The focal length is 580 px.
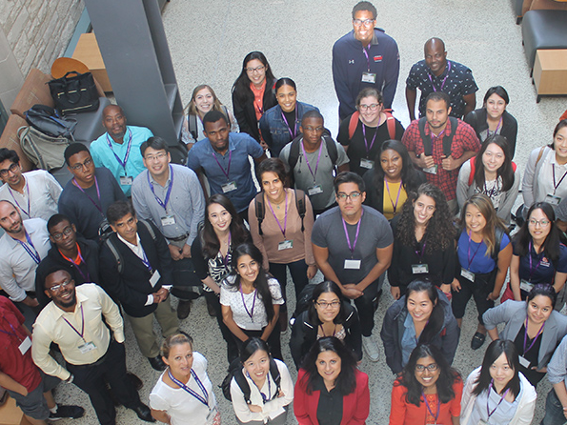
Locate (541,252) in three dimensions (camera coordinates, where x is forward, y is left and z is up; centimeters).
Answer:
(388, -176, -28)

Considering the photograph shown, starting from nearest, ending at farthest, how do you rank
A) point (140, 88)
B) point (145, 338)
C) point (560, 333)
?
point (560, 333) → point (145, 338) → point (140, 88)

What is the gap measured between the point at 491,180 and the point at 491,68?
384 centimetres

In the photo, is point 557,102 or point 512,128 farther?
point 557,102

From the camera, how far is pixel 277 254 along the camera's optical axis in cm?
440

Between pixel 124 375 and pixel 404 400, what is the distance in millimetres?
2070

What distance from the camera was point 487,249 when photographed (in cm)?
390

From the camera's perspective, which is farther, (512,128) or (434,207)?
(512,128)

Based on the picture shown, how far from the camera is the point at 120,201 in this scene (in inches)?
157

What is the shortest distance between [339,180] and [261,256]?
73 cm

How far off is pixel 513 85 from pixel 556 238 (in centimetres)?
395

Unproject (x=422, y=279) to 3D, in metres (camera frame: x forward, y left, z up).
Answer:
(3.68, -0.89, -0.43)

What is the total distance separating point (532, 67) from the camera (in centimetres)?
721

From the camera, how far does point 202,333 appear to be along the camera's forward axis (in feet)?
16.5

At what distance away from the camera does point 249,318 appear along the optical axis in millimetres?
3964

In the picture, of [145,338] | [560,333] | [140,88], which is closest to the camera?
[560,333]

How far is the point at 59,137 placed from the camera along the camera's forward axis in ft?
20.2

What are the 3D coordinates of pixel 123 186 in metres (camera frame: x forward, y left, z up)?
(5.22, 1.40, 0.23)

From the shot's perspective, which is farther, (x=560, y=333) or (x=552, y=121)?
(x=552, y=121)

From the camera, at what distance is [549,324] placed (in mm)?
3530

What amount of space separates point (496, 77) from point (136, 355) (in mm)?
5494

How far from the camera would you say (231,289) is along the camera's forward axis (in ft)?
12.6

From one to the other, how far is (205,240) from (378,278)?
1.33m
